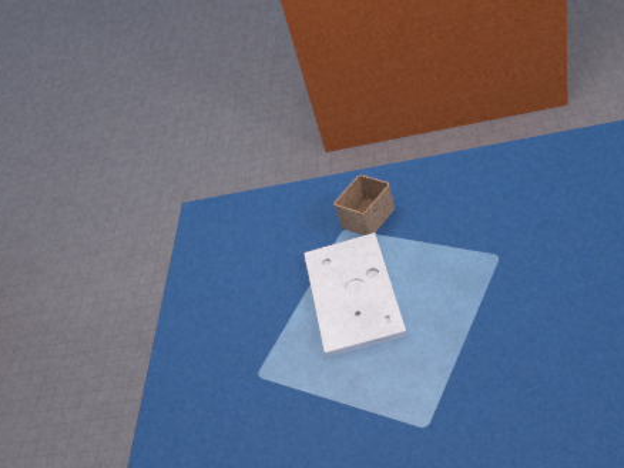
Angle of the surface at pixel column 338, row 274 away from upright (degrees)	90
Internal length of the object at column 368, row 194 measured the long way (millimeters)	71
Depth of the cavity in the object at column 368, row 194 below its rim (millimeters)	50
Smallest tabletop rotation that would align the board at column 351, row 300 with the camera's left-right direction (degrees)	81
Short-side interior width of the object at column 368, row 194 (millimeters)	57
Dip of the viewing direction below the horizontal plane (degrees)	42
